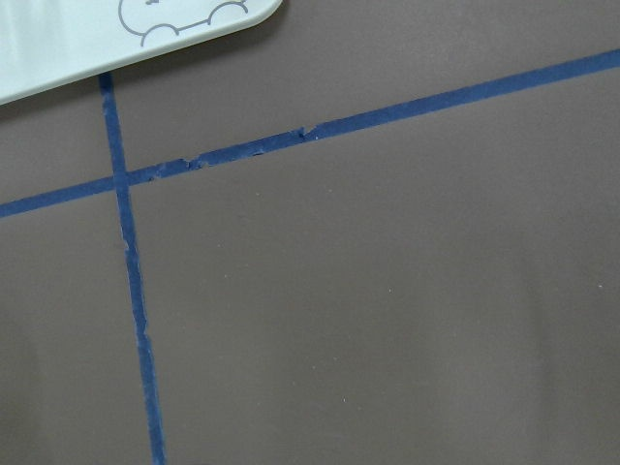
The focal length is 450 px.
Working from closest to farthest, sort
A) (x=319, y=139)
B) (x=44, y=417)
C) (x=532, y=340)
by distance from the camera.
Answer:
1. (x=532, y=340)
2. (x=319, y=139)
3. (x=44, y=417)

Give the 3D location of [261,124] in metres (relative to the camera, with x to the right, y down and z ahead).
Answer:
(-0.033, -0.070, 0.293)

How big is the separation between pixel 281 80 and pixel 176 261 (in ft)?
0.449

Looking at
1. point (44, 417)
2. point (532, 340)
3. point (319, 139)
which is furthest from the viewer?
point (44, 417)

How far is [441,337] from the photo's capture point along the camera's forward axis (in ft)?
0.863

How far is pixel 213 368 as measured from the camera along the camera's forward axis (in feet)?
0.941

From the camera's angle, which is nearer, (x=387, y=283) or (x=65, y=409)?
(x=387, y=283)

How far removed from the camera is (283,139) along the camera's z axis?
289mm

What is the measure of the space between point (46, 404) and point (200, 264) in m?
0.146

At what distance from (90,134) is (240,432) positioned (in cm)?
22.7

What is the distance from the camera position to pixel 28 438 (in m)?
0.307

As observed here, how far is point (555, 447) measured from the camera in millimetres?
247

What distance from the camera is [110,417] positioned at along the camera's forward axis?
29.7 centimetres

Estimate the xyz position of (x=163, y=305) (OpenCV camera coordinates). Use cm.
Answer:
(-9.8, 4.9, 29.6)

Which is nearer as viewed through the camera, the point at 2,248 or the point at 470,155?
the point at 470,155

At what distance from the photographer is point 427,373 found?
0.863 feet

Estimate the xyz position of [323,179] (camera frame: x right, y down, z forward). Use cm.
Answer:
(0.7, -3.2, 28.3)

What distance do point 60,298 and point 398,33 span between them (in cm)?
28.7

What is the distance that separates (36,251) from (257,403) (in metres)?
0.190

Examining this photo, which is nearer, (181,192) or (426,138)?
(426,138)

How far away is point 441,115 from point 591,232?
0.108 metres

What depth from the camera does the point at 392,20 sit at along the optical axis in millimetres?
282

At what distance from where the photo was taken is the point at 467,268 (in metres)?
0.263
